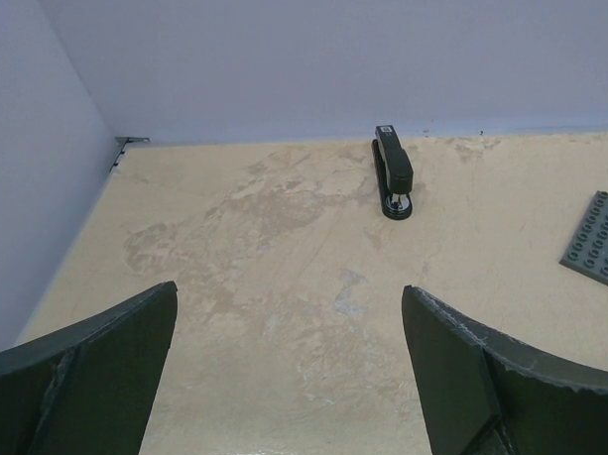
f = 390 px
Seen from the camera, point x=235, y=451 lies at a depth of 31.9 cm.
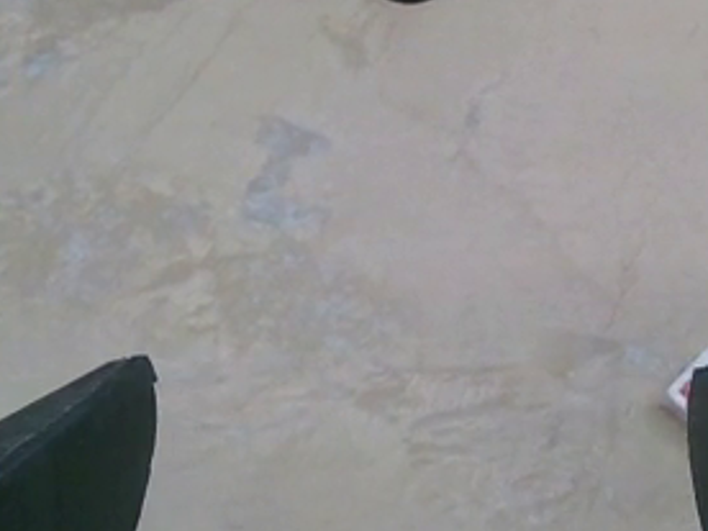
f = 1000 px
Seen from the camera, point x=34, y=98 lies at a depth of 43.2 cm.
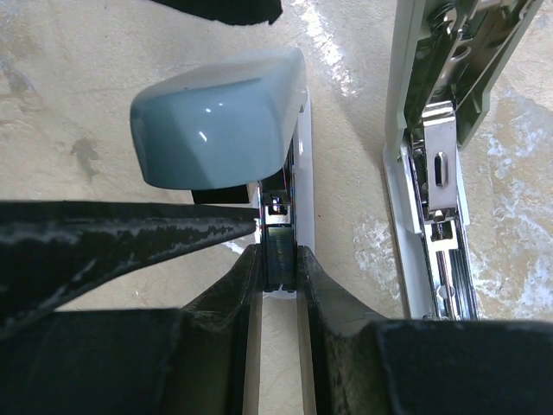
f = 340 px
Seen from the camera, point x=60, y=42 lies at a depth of 18.1 cm.
